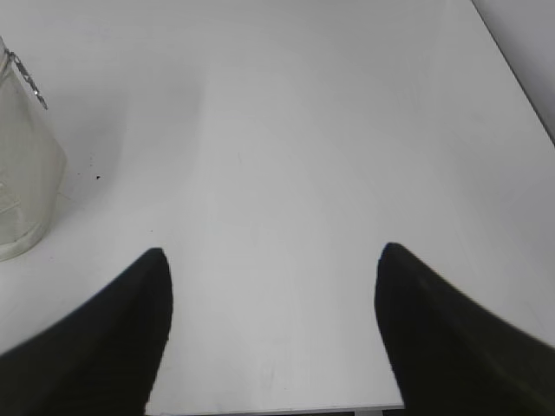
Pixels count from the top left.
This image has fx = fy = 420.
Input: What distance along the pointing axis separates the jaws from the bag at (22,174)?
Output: approximately 0.22 m
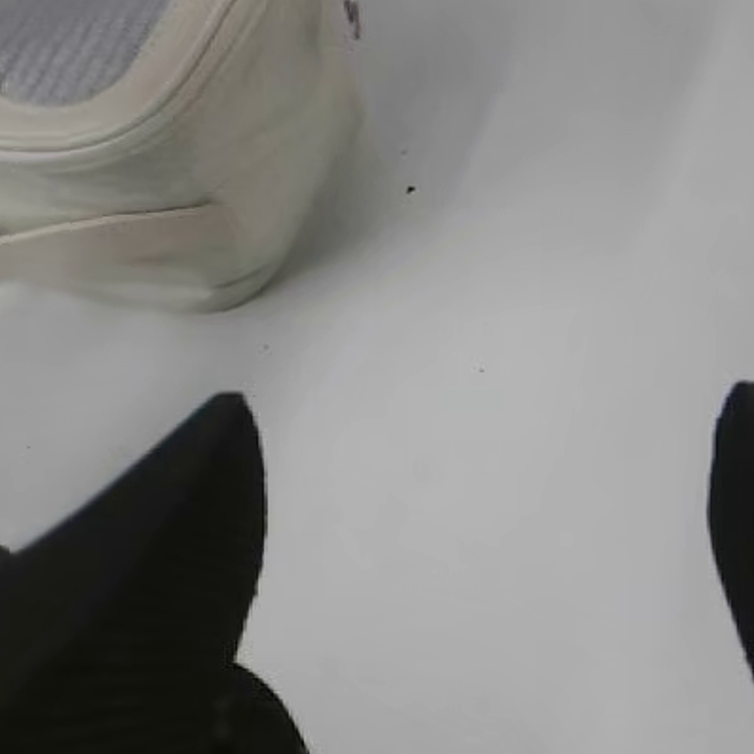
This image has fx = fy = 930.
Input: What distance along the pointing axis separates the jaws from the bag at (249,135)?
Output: approximately 0.19 m
